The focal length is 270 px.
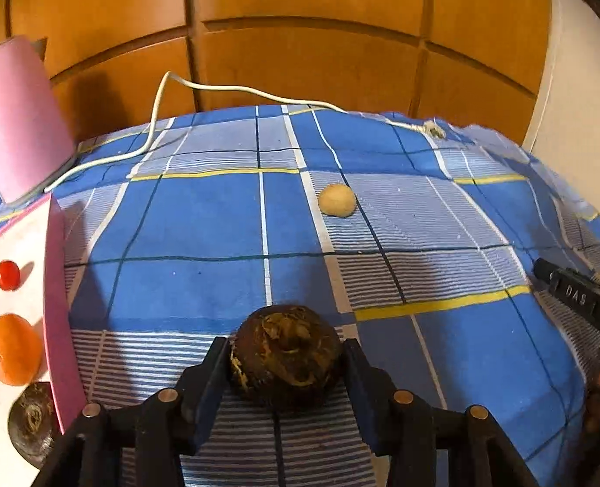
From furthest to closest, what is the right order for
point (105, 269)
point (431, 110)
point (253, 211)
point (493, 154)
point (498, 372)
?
point (431, 110), point (493, 154), point (253, 211), point (105, 269), point (498, 372)

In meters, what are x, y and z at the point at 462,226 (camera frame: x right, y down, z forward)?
(0.142, -0.019, 0.203)

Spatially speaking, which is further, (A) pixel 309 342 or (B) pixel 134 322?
(B) pixel 134 322

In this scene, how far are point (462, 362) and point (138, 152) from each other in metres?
0.362

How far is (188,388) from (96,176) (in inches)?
11.13

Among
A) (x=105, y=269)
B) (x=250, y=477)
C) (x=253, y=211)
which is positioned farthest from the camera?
(x=253, y=211)

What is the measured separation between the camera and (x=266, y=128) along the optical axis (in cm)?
31.8

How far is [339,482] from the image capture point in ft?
0.233

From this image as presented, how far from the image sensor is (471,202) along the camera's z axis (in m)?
0.235

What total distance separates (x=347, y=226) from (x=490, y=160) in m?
0.254

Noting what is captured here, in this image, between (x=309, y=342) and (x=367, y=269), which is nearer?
(x=309, y=342)

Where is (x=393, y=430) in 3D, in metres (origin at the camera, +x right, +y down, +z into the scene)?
(0.026, 0.049, 0.056)

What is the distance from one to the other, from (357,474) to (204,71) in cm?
49.2

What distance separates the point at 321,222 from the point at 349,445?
0.143 metres

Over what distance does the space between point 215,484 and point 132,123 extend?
1.636 feet

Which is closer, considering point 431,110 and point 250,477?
point 250,477

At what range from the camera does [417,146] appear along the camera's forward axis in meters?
0.290

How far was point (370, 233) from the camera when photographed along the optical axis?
18.5 cm

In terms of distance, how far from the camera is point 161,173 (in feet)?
0.755

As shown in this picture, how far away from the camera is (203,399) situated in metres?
0.063

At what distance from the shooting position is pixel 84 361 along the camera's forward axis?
0.095 metres

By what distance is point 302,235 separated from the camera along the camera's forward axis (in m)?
0.178

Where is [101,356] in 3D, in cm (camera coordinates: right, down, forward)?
(-10.1, 5.5, 10.0)
